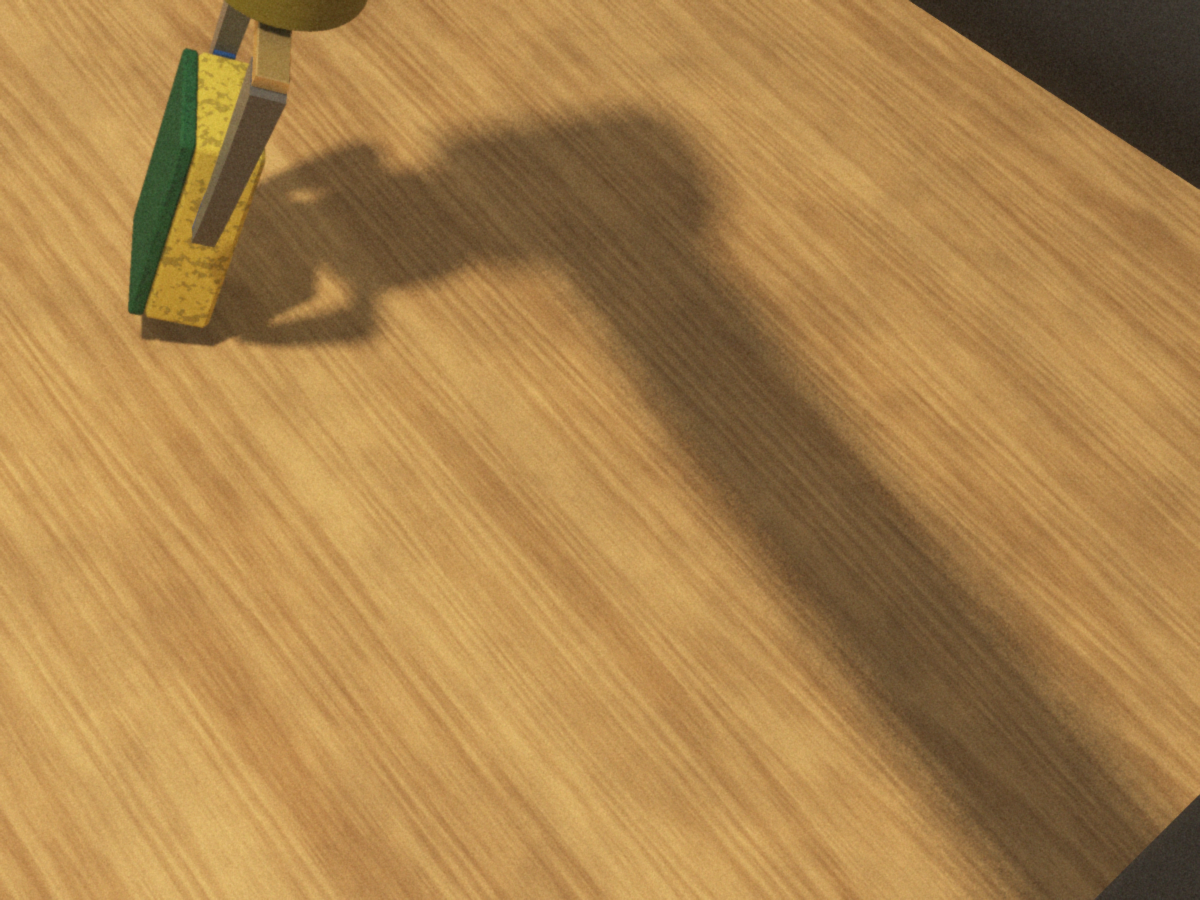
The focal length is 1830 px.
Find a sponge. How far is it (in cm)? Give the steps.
Pixel: (178, 193)
Opposite edges: (160, 319), (237, 61)
Apparent size = sqrt((237 - 160)^2 + (319 - 61)^2) = 269 px
Real size: about 10.8 cm
Depth = focal length * real size / apparent size = 1830 * 10.8 / 269 = 73.5 cm
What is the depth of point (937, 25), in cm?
103.9
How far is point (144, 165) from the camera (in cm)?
83.0
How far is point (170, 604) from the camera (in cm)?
67.8
